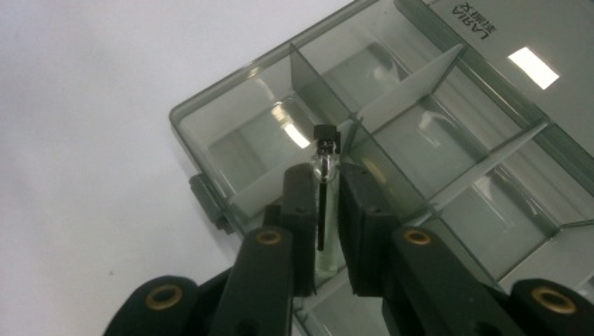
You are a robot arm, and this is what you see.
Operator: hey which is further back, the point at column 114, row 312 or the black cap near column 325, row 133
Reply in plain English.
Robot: Comparing the point at column 114, row 312 with the black cap near column 325, row 133, the object at greater depth is the point at column 114, row 312.
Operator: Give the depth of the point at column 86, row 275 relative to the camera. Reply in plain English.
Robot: Measured from the camera, the point at column 86, row 275 is 150 mm away.
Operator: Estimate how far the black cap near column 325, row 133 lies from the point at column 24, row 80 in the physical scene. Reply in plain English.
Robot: Measured in 3D, the distance from the point at column 24, row 80 to the black cap near column 325, row 133 is 205 mm.
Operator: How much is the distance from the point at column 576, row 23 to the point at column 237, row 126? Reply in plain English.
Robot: The distance of the point at column 576, row 23 from the point at column 237, row 126 is about 214 mm.
